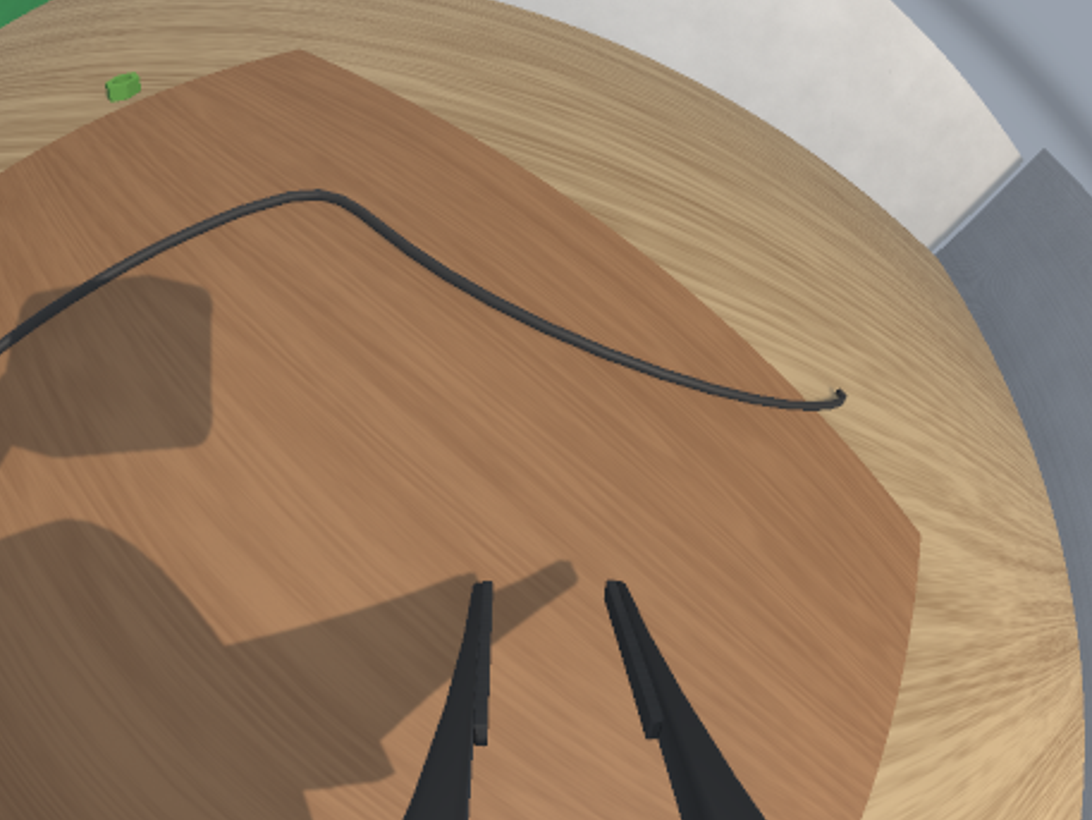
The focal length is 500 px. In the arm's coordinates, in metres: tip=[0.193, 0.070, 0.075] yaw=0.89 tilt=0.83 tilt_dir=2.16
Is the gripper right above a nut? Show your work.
Nut: pixel (120, 89)
Where the gripper would land, going straight down: (537, 595)
Gap right in the image: about -0.196 m
Gap up in the image: about 0.188 m
Image right, in the arm's axes = (cos(yaw), sin(yaw)) = (cos(0.89), sin(0.89)) = (0.629, 0.777)
Image up, in the arm's axes = (-sin(yaw), cos(yaw)) = (-0.777, 0.629)
Move = gap right * image right + gap up * image up = -0.196 * (0.629, 0.777) + 0.188 * (-0.777, 0.629) = (-0.269, -0.034) m
New position = tip + move = (0.193, 0.070) + (-0.269, -0.034) = (-0.076, 0.036) m
Length of the move = sqrt((-0.269)^2 + (-0.034)^2) = 0.271 m
Lined up (within 0.02 m)? 0.271 >= 0.02, so no
